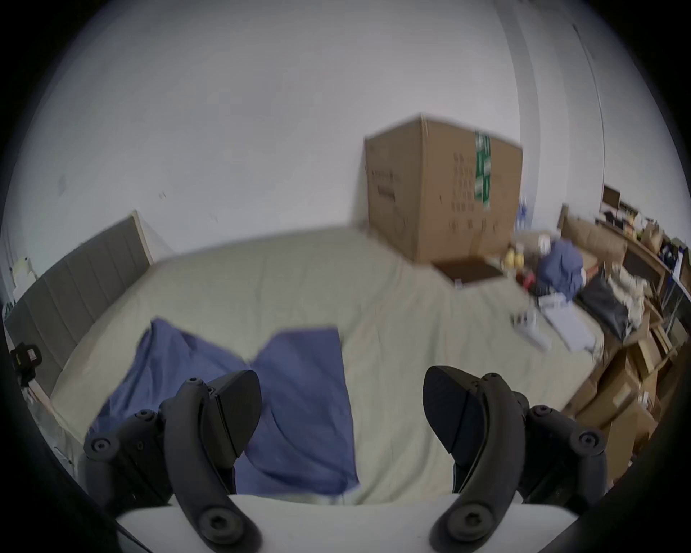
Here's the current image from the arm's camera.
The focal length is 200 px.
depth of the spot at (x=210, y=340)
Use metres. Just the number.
0.439
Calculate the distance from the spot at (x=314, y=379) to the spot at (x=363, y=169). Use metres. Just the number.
1.104
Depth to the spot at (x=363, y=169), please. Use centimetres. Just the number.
107.8
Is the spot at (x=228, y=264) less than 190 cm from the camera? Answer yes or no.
Yes.
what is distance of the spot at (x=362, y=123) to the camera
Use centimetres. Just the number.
94.1
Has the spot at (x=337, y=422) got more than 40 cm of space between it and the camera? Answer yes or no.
No.
